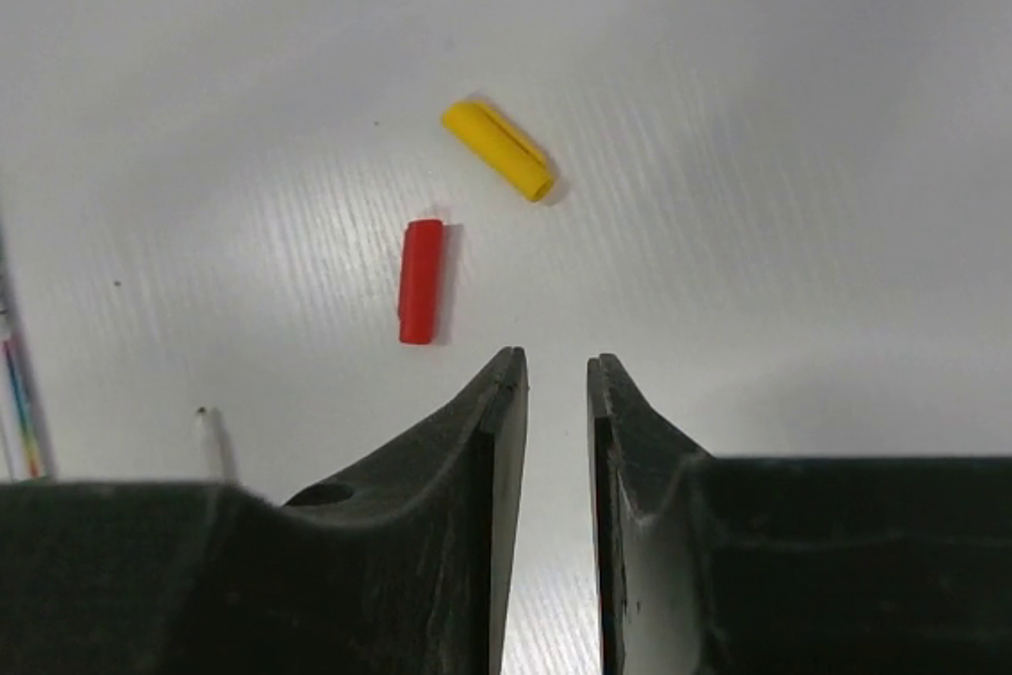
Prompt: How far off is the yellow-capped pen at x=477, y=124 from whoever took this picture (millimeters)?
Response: Maybe 227 mm.

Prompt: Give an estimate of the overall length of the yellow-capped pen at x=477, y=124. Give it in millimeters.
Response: Around 42 mm, longest side.

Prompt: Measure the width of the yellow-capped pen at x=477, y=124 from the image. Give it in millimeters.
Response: Close to 15 mm.

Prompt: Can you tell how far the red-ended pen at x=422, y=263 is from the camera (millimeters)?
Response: Around 232 mm.

